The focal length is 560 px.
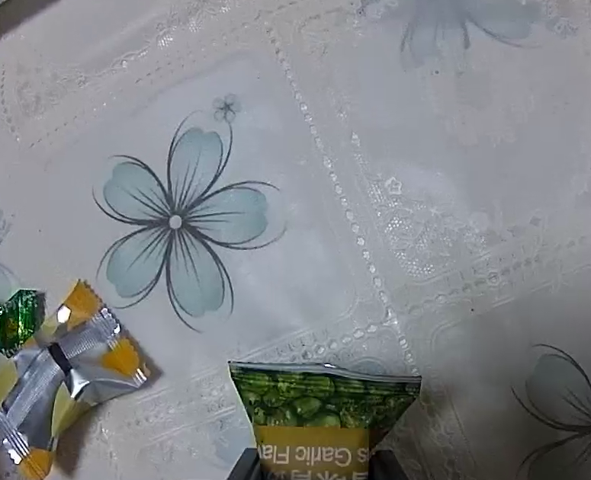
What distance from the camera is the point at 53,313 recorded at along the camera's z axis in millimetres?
229

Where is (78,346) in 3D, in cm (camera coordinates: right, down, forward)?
(-8.7, 4.0, 21.2)

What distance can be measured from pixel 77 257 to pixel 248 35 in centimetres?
11.7

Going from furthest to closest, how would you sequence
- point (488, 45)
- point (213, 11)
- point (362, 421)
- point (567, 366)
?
point (213, 11), point (488, 45), point (567, 366), point (362, 421)

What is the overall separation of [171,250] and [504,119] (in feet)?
0.449

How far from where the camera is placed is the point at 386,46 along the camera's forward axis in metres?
0.214

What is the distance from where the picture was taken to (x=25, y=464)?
202 millimetres

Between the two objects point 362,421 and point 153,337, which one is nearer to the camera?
point 362,421

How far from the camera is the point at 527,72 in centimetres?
20.0

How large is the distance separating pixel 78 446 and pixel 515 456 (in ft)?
0.580

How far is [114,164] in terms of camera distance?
0.763 ft

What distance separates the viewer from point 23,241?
238mm

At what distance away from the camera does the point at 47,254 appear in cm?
23.4

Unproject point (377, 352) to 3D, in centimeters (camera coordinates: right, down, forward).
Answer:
(2.9, 4.0, 19.9)

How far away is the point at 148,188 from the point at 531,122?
5.96 inches

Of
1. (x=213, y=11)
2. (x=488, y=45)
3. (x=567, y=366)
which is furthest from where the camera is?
(x=213, y=11)

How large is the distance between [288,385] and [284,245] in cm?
8.4

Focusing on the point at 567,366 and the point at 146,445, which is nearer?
the point at 567,366

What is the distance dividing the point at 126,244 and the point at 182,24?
0.098m

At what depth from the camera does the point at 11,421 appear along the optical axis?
20.9 cm

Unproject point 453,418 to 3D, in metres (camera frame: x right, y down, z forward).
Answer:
(0.056, 0.062, 0.189)

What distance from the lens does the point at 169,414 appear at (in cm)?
21.2

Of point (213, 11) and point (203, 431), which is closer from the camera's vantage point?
point (203, 431)
